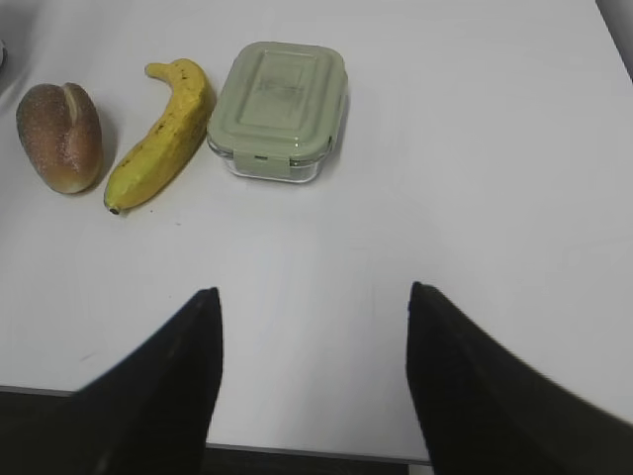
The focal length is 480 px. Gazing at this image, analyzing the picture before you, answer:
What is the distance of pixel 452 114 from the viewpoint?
481 millimetres

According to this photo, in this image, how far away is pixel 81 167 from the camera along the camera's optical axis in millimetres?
409

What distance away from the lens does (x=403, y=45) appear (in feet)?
1.78

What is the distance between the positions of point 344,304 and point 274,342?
2.35 inches

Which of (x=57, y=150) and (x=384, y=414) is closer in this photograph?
(x=384, y=414)

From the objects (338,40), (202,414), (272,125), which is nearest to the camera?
(202,414)

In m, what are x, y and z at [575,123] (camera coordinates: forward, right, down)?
(0.471, 0.247, -0.092)

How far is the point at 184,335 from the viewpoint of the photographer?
0.304 feet

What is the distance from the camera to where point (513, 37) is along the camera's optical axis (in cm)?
54.8

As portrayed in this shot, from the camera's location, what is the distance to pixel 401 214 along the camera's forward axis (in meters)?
0.41

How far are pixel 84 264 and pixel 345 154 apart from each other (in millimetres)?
242

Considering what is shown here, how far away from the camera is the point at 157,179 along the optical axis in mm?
415

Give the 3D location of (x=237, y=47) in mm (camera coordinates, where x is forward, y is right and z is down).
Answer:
(543, -90, -191)

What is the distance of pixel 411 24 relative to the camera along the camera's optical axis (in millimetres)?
563

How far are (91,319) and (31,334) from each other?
43 mm

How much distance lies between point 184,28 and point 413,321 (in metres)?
0.54

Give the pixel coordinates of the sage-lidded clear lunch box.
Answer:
(280, 108)

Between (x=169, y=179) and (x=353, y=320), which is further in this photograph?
(x=169, y=179)
